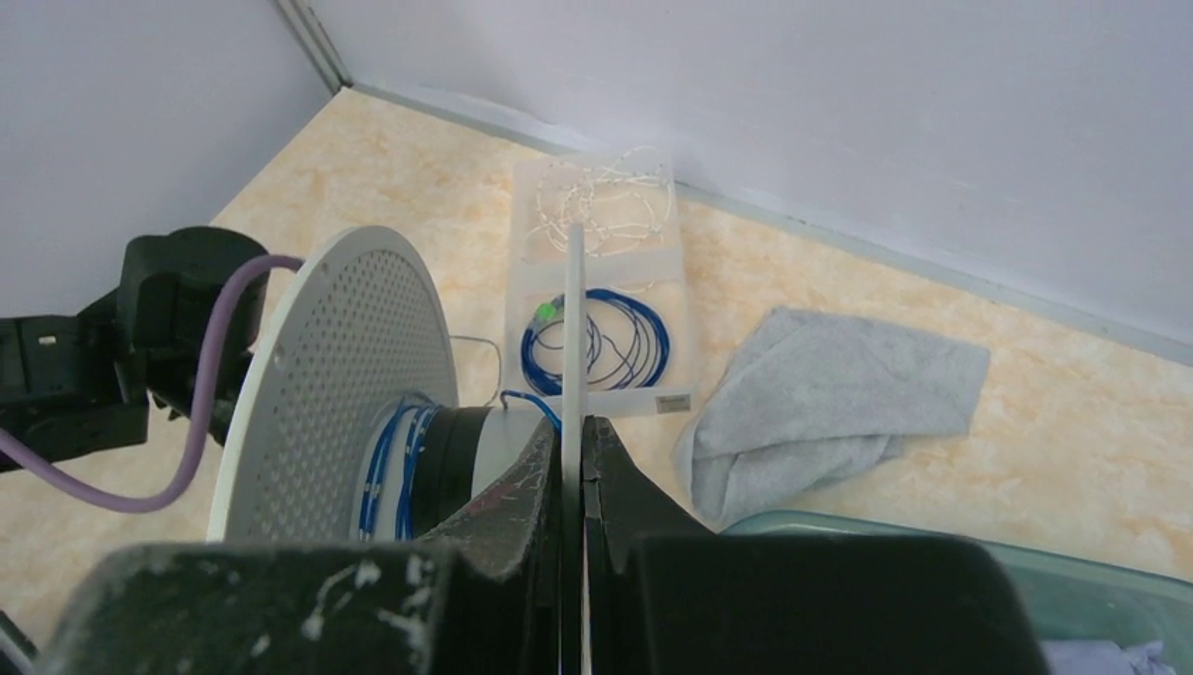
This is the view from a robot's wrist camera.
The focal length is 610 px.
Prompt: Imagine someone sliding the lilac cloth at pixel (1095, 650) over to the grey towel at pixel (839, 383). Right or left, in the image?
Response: left

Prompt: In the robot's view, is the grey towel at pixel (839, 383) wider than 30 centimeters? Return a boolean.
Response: False

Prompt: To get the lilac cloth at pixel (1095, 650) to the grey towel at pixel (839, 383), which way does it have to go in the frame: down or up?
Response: up

